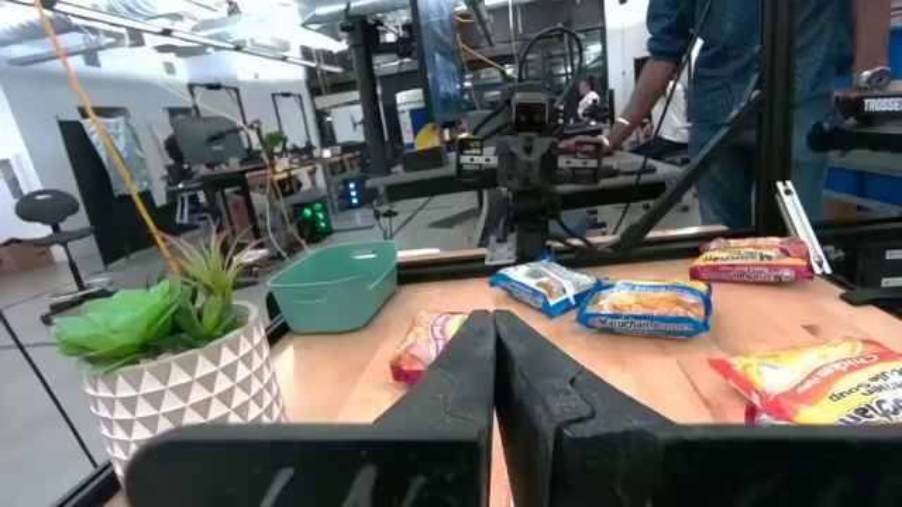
[request] Camera view: the blue-and-white plastic Maruchan noodle packet at (x=653, y=309) left or right of the gripper? Use a full sentence.
[reply] Measured against the claw, the blue-and-white plastic Maruchan noodle packet at (x=653, y=309) lies right.
[request] Camera view: the potted green plant at (x=167, y=340) left or right of the gripper? Use a full sentence.
[reply] Measured against the claw, the potted green plant at (x=167, y=340) lies left.
[request] How far does the hand need to go straight ahead to be even with the potted green plant at (x=167, y=340)? Measure in metres. Use a full sentence.
[reply] The forward offset of the potted green plant at (x=167, y=340) from the gripper's fingertips along the gripper's pointing direction is 0.19 m.
[request] How far in the gripper's pointing direction does the blue-and-white plastic Maruchan noodle packet at (x=653, y=309) lie beyond the fingertips? Measure in metres. Use a full sentence.
[reply] Counting only the direction the gripper points, the blue-and-white plastic Maruchan noodle packet at (x=653, y=309) is ahead of the jaw tips by 0.34 m.
